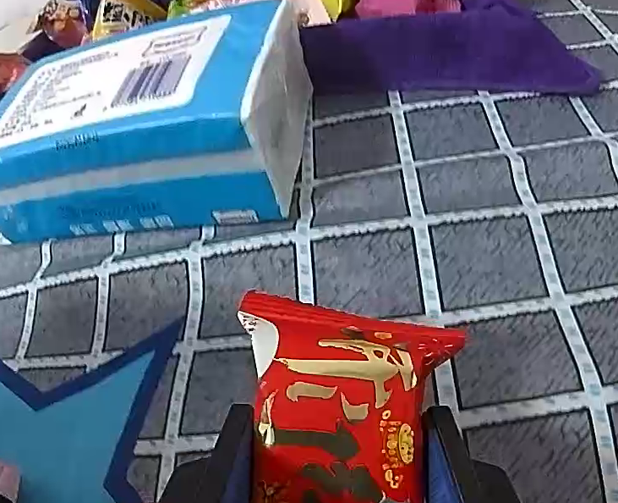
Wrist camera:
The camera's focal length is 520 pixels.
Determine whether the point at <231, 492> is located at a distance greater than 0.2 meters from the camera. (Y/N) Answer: N
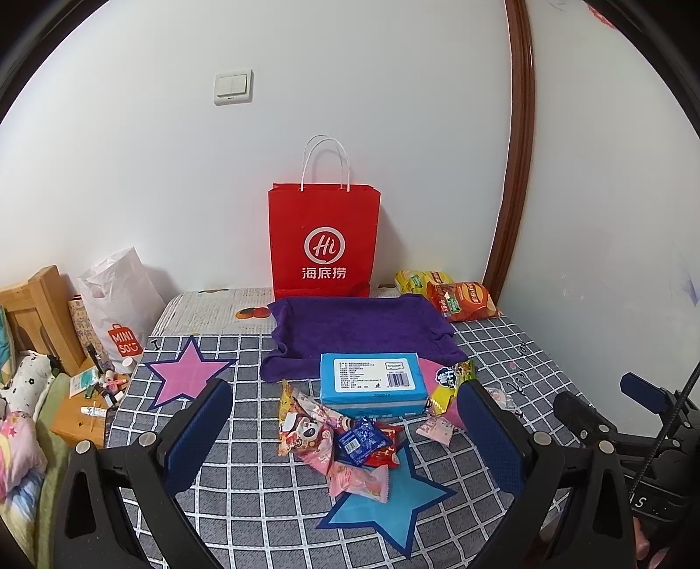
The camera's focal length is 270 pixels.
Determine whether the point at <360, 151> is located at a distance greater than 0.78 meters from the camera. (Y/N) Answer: N
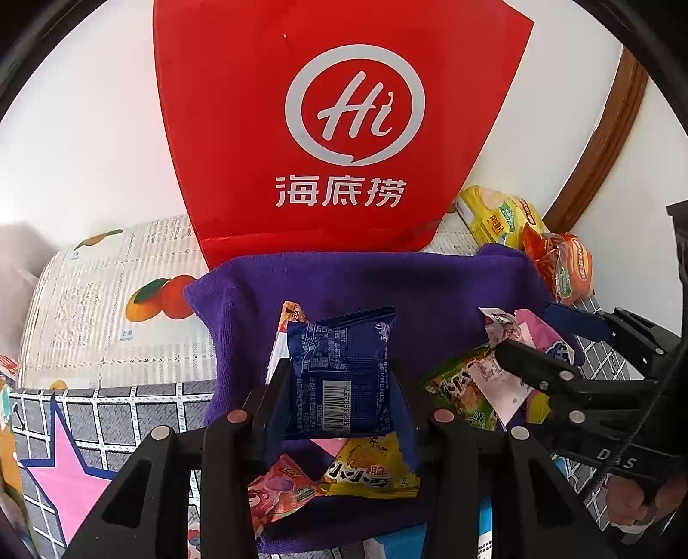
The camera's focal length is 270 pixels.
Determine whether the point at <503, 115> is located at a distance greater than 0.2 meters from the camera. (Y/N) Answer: Y
